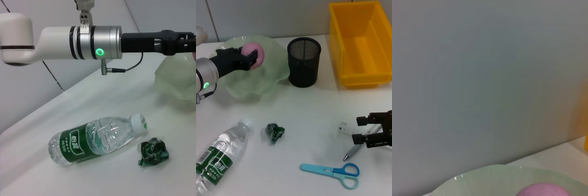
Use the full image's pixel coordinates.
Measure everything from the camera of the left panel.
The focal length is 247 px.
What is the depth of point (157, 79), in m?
0.463
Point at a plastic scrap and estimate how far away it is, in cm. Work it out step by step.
Position in the image: (154, 149)
Edges: (141, 156), (166, 147)
Size in pixels = sqrt((166 - 141)^2 + (156 - 147)^2) = 27 px
Physical size: about 3.8 cm
Depth = focal length * physical size / size in pixels = 247 * 3.8 / 27 = 34.8 cm
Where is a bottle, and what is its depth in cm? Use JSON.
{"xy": [98, 136], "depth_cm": 41.1}
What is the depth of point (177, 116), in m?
0.433
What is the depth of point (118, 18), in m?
0.887
